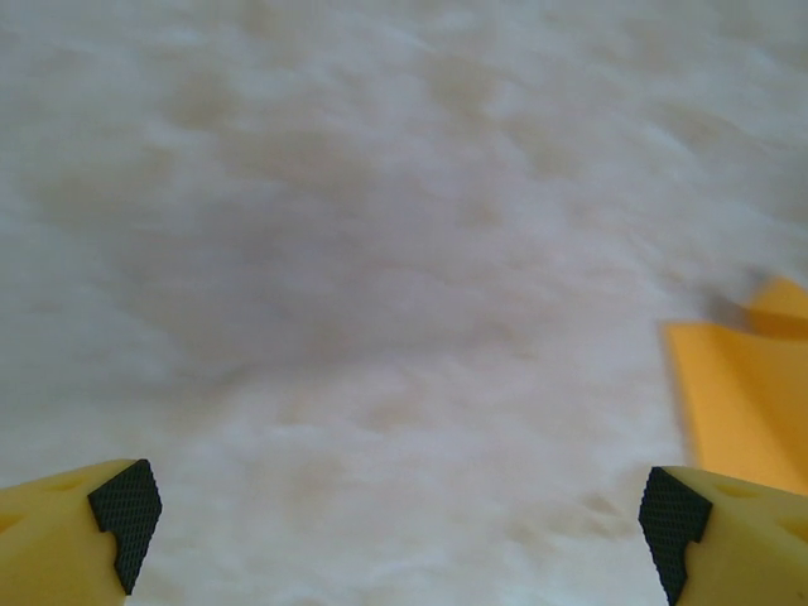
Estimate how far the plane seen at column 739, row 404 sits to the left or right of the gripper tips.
16.0 centimetres right.
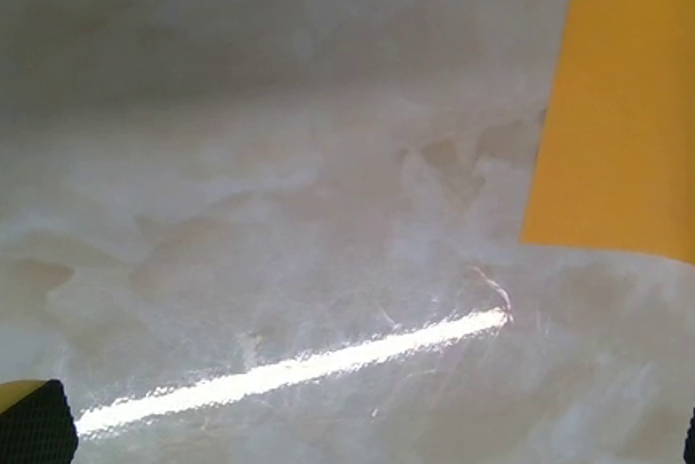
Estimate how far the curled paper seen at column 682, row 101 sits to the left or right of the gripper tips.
9.3 centimetres right.
